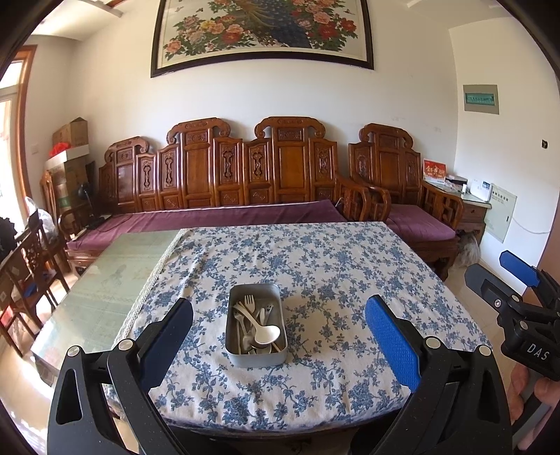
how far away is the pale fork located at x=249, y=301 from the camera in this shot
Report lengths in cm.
53.4 cm

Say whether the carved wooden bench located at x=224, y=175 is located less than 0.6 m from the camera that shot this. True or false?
false

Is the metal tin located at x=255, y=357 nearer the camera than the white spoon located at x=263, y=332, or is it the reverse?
the metal tin

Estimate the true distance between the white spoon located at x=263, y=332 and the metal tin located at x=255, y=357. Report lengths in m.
0.076 m

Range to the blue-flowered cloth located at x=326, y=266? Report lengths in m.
0.691 m

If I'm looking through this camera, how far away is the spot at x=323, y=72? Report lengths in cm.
127.5 cm

